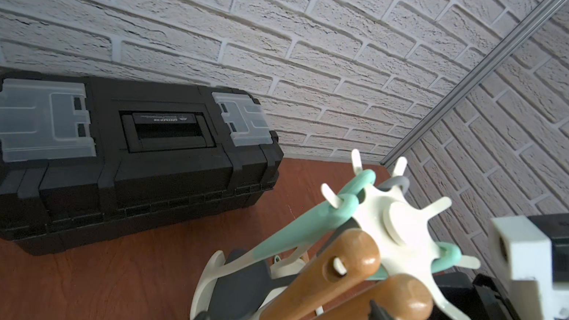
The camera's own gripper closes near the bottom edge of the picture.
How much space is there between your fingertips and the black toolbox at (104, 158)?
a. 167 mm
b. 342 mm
b
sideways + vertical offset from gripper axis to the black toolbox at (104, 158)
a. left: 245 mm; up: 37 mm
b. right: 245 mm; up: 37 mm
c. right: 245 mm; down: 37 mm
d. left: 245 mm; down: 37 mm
d
